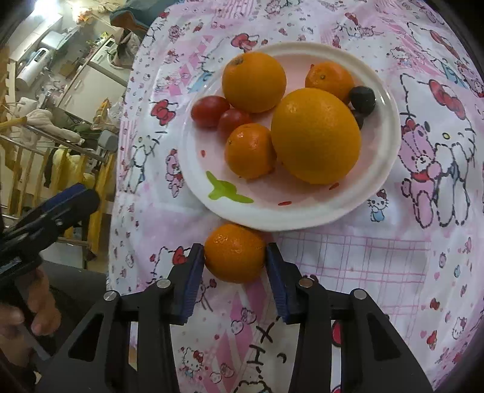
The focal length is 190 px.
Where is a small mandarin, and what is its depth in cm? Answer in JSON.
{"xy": [235, 253], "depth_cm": 10.8}
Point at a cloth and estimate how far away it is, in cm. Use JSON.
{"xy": [347, 266], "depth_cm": 10.0}
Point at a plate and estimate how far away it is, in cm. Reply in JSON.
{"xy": [380, 169], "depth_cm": 8.9}
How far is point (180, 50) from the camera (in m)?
0.251
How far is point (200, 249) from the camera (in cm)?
11.0
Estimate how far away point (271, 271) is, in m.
0.098
